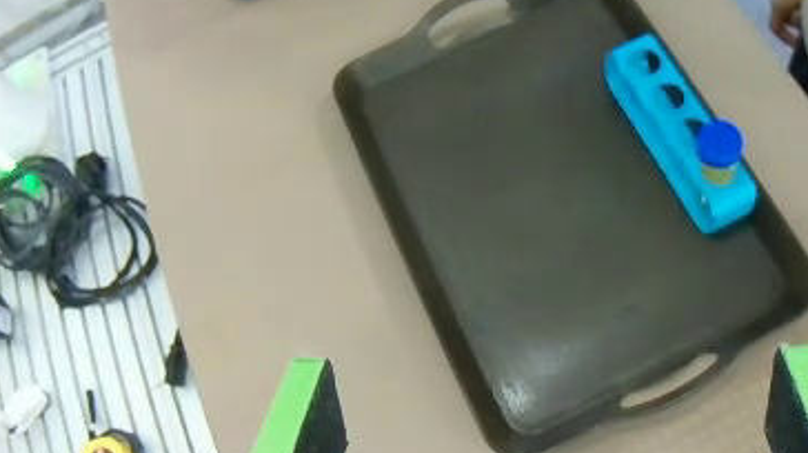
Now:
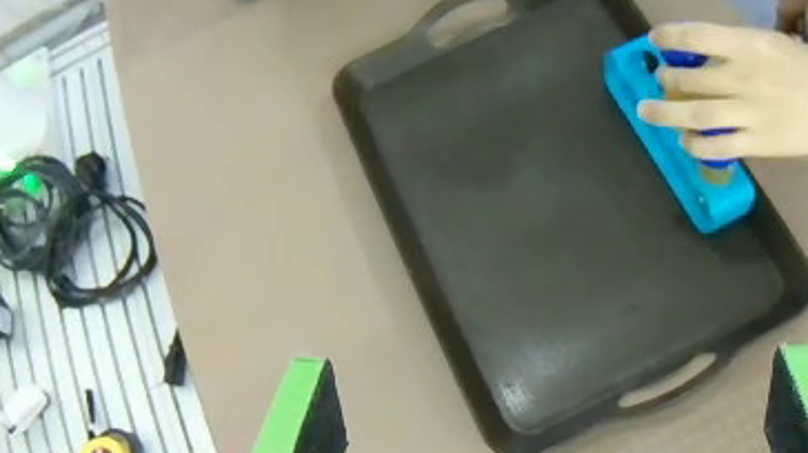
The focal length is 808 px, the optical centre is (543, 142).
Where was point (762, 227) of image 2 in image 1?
[764, 227]
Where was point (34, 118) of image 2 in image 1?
[34, 118]
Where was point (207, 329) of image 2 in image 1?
[208, 330]
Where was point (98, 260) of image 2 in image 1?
[99, 261]
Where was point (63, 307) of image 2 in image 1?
[63, 307]
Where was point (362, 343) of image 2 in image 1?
[363, 342]
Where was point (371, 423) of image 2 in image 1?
[372, 422]
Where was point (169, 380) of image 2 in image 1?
[170, 380]
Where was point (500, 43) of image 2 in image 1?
[502, 42]
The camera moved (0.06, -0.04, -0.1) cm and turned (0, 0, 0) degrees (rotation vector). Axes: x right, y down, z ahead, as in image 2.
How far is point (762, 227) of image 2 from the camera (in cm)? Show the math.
Match in image 1: (764, 227)
Lens distortion: small
Without the rotation = (764, 227) rotated by (0, 0, 0) degrees = (764, 227)
Disparity in x = 764 − 762 = 2 px, too small to triangulate
Depth ≈ 64.2 cm
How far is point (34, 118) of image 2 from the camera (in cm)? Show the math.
Match in image 1: (34, 118)
Lens distortion: too large to triangulate
Depth ≈ 90.5 cm
